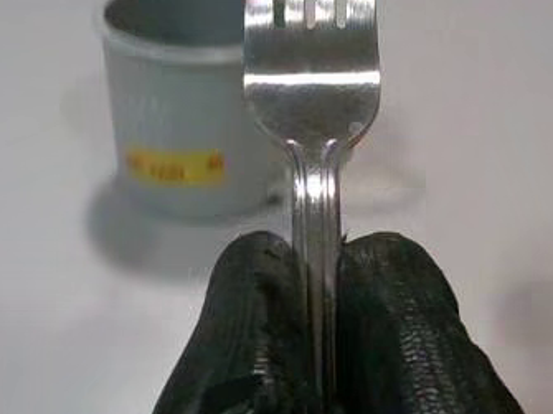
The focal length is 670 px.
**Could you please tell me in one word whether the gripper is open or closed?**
Closed

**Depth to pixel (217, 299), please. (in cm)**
7.8 cm

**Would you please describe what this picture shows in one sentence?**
A gripper with two dark, ridged fingers holds a shiny metal fork upright above a pale surface, with a blurry grey cup bearing a label in the background.

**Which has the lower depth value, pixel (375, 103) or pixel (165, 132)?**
Pixel (375, 103)

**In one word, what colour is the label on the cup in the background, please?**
Yellow

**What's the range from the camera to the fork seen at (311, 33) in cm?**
12.0 cm

